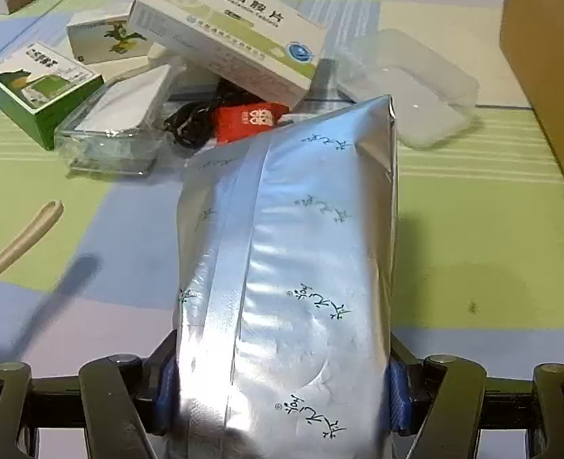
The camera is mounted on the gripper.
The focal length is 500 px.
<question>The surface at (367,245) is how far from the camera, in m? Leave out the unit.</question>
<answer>0.128</answer>
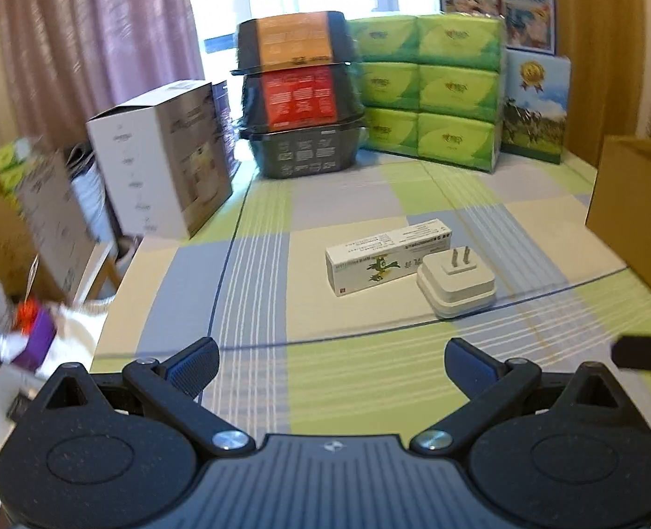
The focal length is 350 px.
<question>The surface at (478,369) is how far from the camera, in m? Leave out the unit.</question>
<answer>0.105</answer>
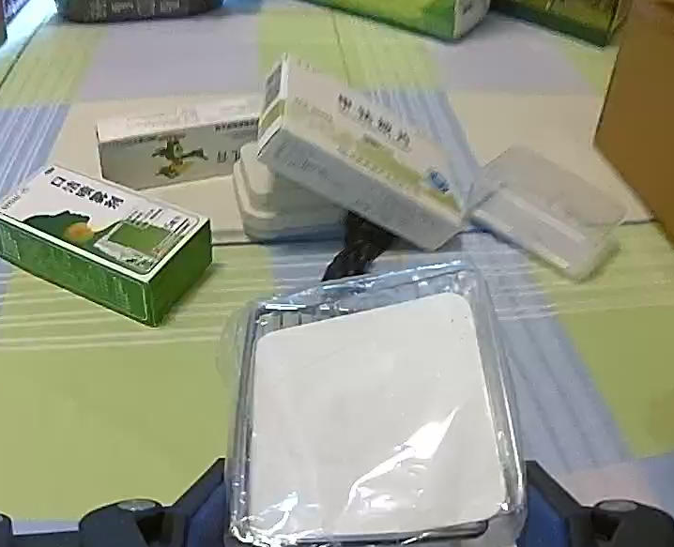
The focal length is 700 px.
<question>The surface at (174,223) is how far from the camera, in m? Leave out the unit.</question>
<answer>0.351</answer>
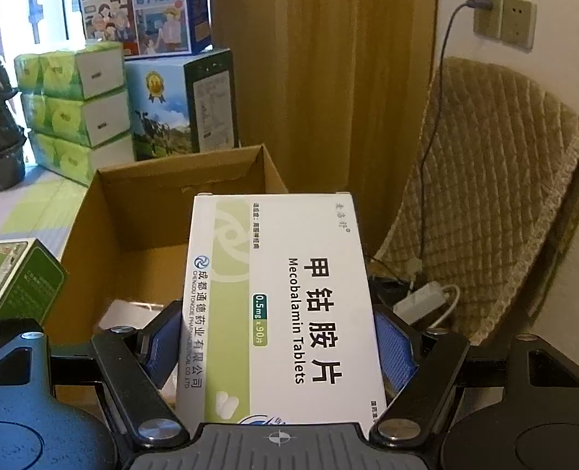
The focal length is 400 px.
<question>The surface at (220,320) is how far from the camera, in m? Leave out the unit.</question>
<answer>0.130</answer>
